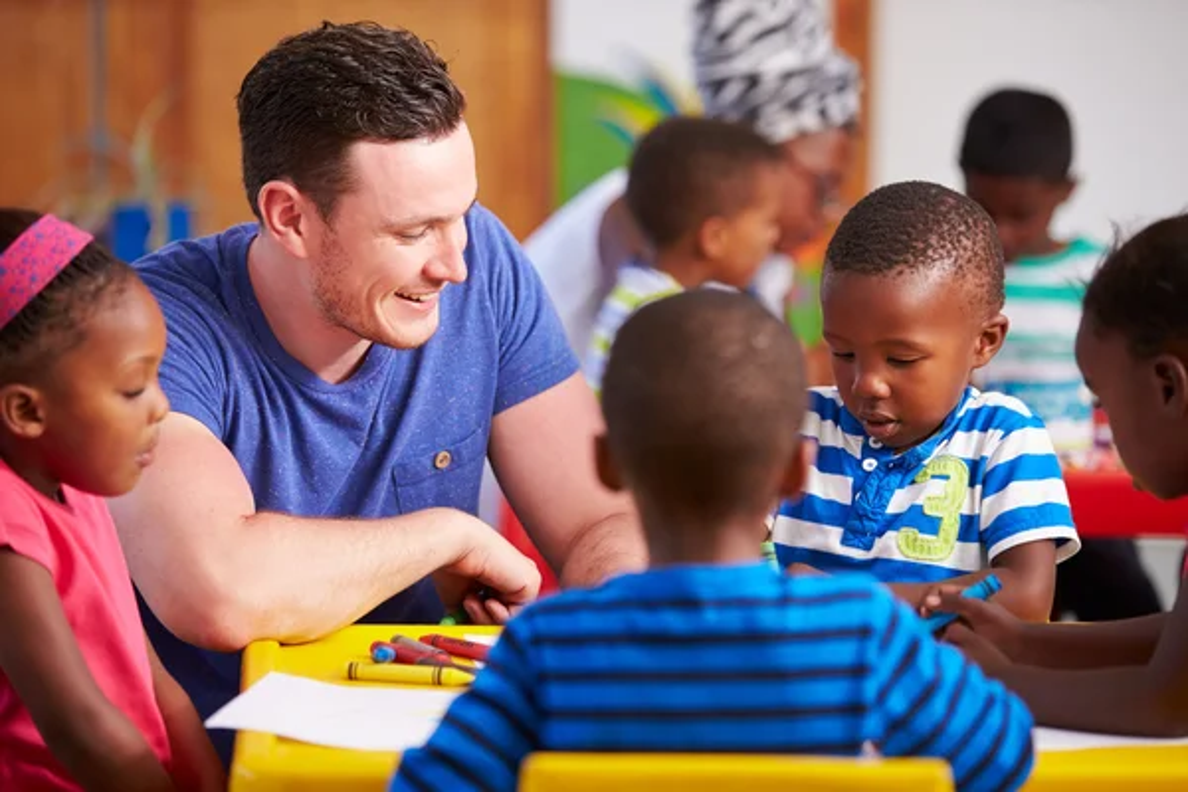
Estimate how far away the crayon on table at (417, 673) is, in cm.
200.7
